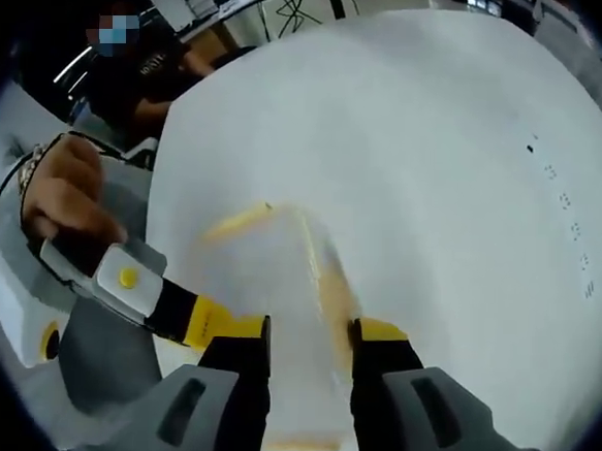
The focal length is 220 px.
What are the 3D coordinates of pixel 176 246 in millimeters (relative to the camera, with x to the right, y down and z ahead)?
(-177, 29, 274)

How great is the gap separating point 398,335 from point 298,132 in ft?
0.81

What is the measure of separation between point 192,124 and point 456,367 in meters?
0.54

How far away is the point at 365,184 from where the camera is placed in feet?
0.69

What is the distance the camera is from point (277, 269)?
0.21m

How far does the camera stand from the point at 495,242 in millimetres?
147

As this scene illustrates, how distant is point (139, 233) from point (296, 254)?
0.32 metres

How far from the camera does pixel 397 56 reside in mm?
255

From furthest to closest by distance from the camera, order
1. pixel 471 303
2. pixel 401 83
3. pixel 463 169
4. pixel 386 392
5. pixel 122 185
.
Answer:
pixel 122 185 → pixel 401 83 → pixel 463 169 → pixel 471 303 → pixel 386 392

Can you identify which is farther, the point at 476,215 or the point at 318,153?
the point at 318,153

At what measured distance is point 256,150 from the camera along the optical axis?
272 mm

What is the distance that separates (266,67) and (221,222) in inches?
12.67

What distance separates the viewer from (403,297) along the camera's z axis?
167 mm

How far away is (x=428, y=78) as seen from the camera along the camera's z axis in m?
0.22

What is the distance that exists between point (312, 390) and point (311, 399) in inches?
0.45

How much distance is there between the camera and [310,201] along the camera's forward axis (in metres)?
0.22

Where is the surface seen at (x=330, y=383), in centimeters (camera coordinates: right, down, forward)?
(2.6, 14.6, 16.2)

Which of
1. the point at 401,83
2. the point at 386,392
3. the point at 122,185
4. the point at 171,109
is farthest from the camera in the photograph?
the point at 171,109

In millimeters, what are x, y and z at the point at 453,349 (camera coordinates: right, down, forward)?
(134, 110, 135)

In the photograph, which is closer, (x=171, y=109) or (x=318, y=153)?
(x=318, y=153)

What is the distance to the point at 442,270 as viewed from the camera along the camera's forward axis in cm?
16.1

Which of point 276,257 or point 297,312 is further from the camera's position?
point 276,257

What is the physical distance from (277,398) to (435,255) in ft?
0.68
